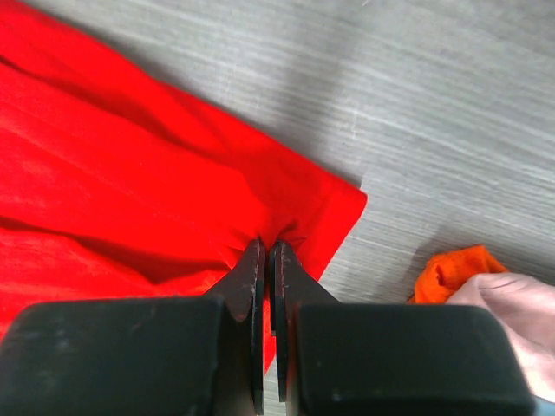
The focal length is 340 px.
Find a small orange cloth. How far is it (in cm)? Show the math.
Position in the image: (451, 269)
Opposite edges: (413, 291), (490, 253)
Size in the image = sqrt((490 - 413)^2 + (291 - 253)^2) = 86 px
True size ≈ 4.7 cm
Distance = focal length * true size / size in the image = 340 * 4.7 / 86 = 18.6 cm
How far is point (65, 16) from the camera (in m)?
0.148
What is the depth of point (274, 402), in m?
0.262
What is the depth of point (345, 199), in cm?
17.1
